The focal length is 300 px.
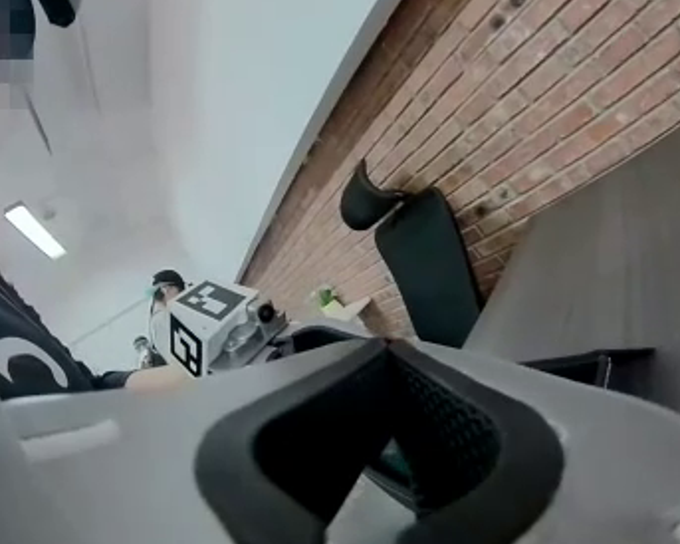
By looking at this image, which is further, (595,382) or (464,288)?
(464,288)

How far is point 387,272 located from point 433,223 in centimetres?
58.4

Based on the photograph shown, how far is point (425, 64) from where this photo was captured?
65.0cm

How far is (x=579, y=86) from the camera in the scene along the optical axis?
43.0cm

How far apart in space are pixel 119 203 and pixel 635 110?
171.81 inches

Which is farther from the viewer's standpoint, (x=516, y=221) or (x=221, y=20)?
(x=221, y=20)

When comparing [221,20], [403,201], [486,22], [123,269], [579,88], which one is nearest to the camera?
[579,88]

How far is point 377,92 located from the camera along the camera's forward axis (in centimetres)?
81.0

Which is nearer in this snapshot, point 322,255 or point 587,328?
point 587,328

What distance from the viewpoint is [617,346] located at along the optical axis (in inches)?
9.23

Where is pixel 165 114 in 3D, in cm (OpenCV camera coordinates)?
(-140.7, -113.8, 200.9)

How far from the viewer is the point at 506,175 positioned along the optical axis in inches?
27.04

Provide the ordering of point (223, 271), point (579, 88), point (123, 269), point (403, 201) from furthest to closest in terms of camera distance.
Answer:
point (123, 269)
point (223, 271)
point (403, 201)
point (579, 88)

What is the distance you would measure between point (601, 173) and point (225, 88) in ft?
4.89

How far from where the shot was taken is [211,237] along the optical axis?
8.843 ft

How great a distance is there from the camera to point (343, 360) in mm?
104

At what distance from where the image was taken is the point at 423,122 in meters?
0.77

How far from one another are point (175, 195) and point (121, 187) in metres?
0.73

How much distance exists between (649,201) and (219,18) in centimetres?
153.9

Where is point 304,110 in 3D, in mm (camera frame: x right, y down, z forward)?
(-135, -534, 917)

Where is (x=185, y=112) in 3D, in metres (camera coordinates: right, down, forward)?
(-1.039, -0.969, 1.692)

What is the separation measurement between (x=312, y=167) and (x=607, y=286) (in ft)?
3.91

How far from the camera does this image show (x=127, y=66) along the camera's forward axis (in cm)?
174.3
